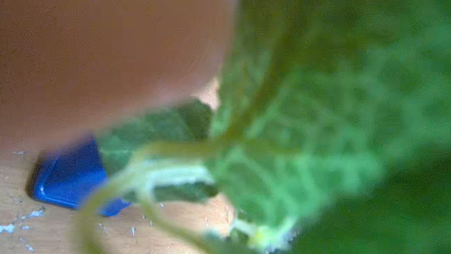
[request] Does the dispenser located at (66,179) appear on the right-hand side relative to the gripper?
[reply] nope
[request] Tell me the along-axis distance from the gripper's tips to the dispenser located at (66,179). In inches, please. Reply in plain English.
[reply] For the fingertips to be even with the dispenser located at (66,179), the arm must advance 2.0 inches.
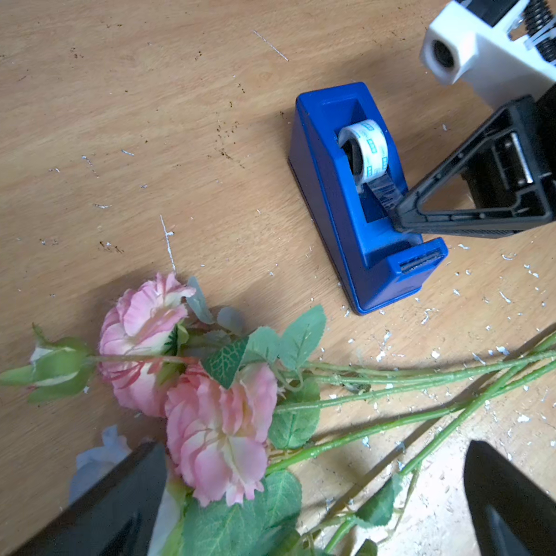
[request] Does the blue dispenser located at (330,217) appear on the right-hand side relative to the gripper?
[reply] yep
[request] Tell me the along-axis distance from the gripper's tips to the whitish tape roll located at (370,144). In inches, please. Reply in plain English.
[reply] For the fingertips to be even with the whitish tape roll located at (370,144), the arm must advance 6.3 inches.
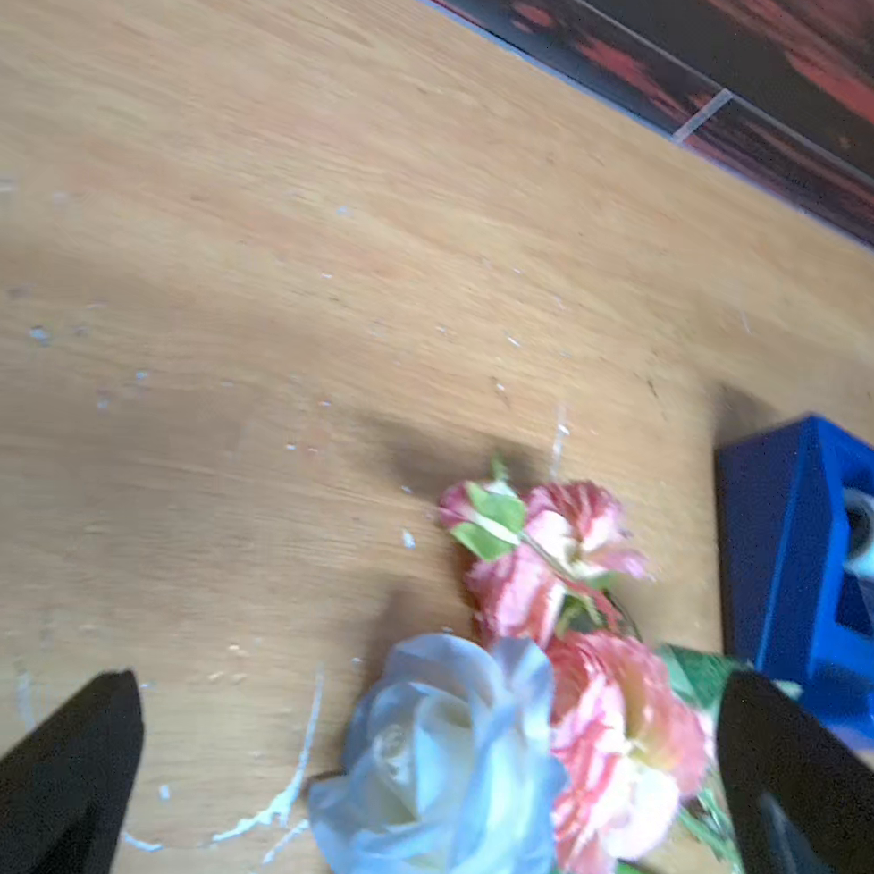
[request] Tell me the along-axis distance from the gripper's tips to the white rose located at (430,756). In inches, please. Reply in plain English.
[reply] For the fingertips to be even with the white rose located at (430,756), the arm must advance 2.1 inches.
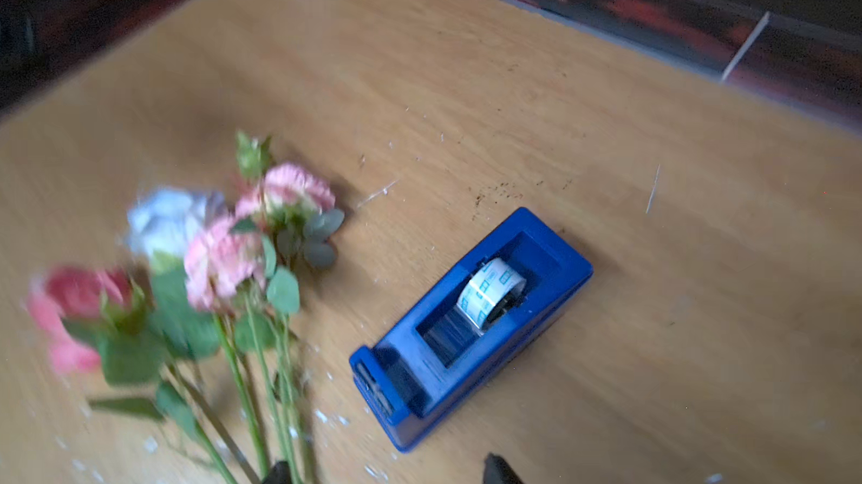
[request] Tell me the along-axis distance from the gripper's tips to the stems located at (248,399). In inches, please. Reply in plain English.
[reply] For the fingertips to be even with the stems located at (248,399), the arm must advance 5.4 inches.
